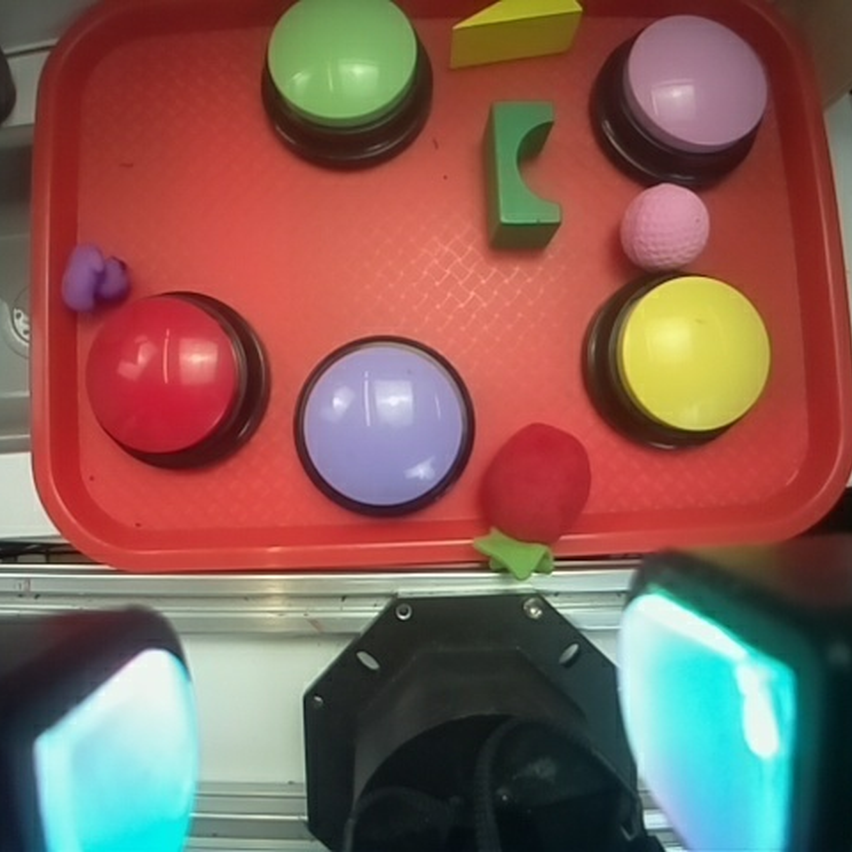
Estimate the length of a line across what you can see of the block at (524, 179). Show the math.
Actual size ≈ 6.9 cm
Edge pixels: (522, 101), (526, 248)
Size in the image = √((526 − 522)² + (248 − 101)²) = 147 px
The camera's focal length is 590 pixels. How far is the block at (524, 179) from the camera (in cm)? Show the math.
Distance from the camera = focal length × actual size ÷ size in the image = 590 × 6.9 ÷ 147 = 27.7 cm
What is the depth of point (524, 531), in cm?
26.4
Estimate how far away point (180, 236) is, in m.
0.297
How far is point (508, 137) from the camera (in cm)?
27.2
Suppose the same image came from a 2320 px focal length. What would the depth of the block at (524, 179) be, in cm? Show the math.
Distance from the camera = focal length × actual size ÷ size in the image = 2320 × 6.9 ÷ 147 = 108.9 cm
